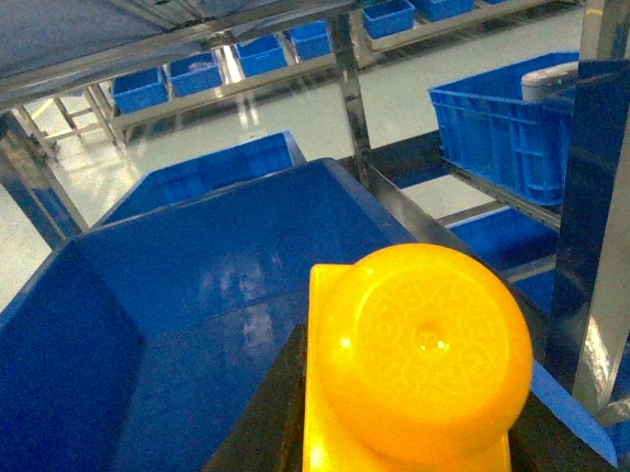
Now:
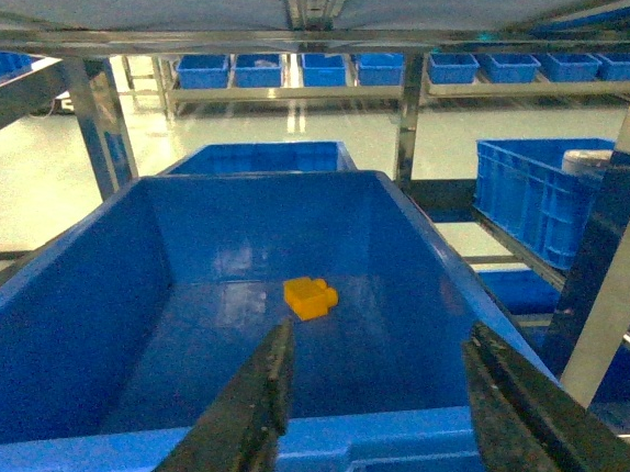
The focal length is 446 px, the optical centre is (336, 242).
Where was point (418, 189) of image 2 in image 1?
[382, 157]
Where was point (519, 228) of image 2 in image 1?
[495, 172]
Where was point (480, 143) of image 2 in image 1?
[432, 91]
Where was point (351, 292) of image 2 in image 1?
hidden
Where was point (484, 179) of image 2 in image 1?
[446, 128]
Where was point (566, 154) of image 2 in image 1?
[524, 79]
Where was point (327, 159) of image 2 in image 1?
[279, 153]
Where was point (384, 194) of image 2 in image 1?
[336, 184]
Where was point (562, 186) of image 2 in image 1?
[527, 117]
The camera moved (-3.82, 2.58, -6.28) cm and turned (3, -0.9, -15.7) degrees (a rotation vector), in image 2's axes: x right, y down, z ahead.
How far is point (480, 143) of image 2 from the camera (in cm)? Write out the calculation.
Same point in image 1: (432, 91)
Lens distortion: small
With the camera's turn undone = (432, 91) rotated by (-3, 0.9, 15.7) degrees = (472, 148)
Disparity in x = 472 - 480 = -8 px, too small to triangulate
Depth ≈ 103.6 cm
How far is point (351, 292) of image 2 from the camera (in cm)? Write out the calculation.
Same point in image 1: hidden, so can't triangulate
Depth ≈ 63.8 cm
